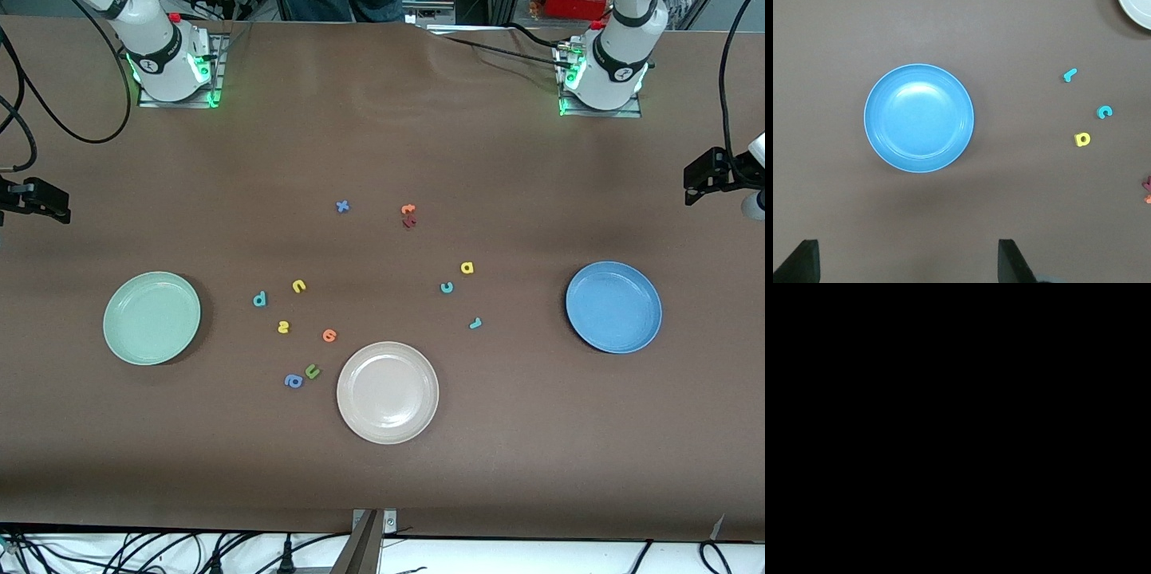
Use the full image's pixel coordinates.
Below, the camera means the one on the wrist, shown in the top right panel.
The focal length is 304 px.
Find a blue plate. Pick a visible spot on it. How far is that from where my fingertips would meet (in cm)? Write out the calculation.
Where the fingertips would meet: pixel (909, 246), depth ~ 16.4 cm
Blue plate: pixel (919, 118), depth ~ 55.9 cm
Forward = object depth - fingertip depth = 55.9 - 16.4 = 39.5 cm
Right of the fingertips ~ -0.6 cm
Down from the fingertips ~ -8.7 cm
Straight-line distance = sqrt(forward**2 + right**2 + down**2) = sqrt(39.5**2 + (-0.6)**2 + (-8.7)**2) = 40.5 cm
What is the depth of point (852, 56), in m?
0.550
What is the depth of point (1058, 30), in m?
0.540
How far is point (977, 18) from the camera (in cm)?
53.8
